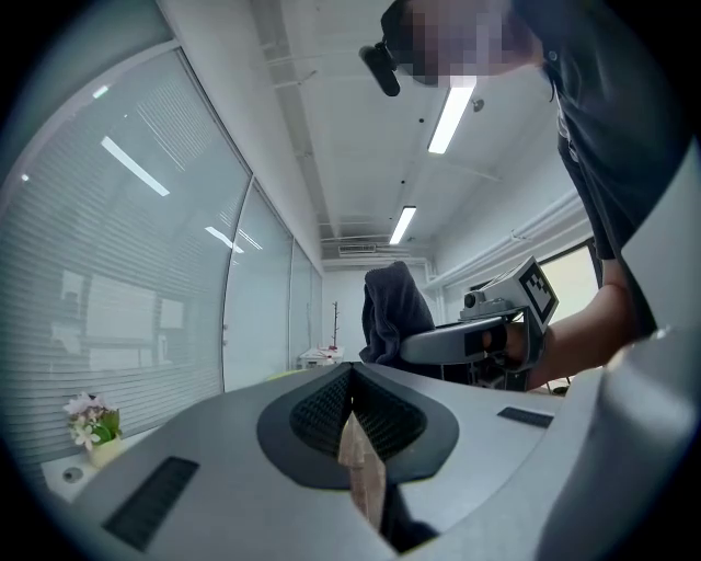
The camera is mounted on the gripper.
Which is at less depth: the spot at pixel (474, 279) or the spot at pixel (256, 216)?
Options: the spot at pixel (474, 279) | the spot at pixel (256, 216)
=> the spot at pixel (256, 216)
how far is the spot at pixel (271, 182) from the spot at pixel (256, 216) in real life
Options: 0.46m | 0.30m
=> 0.46m
What depth would a depth sensor at the camera report for the spot at pixel (271, 182)?
Options: 0.78m | 1.41m
=> 1.41m
dist the spot at pixel (271, 253) to the spot at pixel (449, 172)?
Options: 5.93m | 2.73m | 1.26m | 12.89m
=> 2.73m
Okay, how far behind the spot at pixel (415, 138) does the spot at pixel (468, 220) sit?
Options: 0.90m | 0.32m | 0.53m | 0.19m
=> 0.90m
Looking at this photo, what's the depth of the spot at pixel (271, 253)?
Options: 3.09m | 0.73m | 1.50m
=> 1.50m
Range to the spot at pixel (449, 172)?
Options: 1.00m | 2.05m
=> 2.05m
